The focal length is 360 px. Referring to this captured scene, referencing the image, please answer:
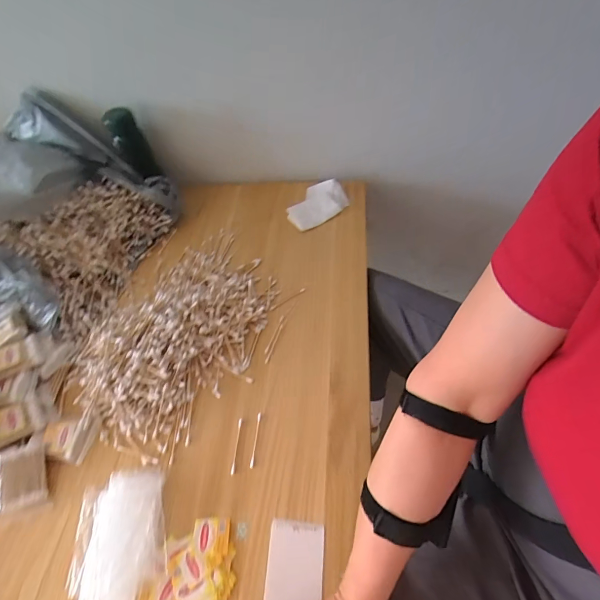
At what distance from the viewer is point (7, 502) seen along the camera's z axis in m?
0.432

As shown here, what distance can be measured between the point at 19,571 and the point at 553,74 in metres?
0.915

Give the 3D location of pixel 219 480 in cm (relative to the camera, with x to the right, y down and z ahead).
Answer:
(-10.1, 22.5, 44.4)

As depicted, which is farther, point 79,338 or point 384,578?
point 79,338

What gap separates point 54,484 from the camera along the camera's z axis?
456mm

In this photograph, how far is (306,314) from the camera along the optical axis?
56.5 cm

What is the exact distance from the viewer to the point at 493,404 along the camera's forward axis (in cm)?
28.7

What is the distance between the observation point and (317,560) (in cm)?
39.5

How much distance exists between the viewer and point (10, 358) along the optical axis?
512mm

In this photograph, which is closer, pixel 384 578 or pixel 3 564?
pixel 384 578

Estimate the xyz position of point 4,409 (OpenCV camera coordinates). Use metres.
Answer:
(-0.401, 0.149, 0.484)

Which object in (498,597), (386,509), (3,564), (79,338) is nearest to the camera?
(386,509)

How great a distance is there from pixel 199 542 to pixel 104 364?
0.858 ft

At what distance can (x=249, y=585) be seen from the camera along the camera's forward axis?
387 mm

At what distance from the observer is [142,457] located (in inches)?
18.29

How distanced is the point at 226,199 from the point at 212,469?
1.505ft

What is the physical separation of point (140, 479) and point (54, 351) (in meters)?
0.240

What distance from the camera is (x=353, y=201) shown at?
651 mm

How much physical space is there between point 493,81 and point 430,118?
0.275 ft

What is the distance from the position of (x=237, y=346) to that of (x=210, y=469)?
170mm

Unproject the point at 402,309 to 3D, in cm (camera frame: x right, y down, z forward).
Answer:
(15.4, 1.5, 53.6)

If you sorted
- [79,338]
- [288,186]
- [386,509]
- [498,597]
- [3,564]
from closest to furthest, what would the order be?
1. [386,509]
2. [498,597]
3. [3,564]
4. [79,338]
5. [288,186]

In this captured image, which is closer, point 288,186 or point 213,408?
point 213,408
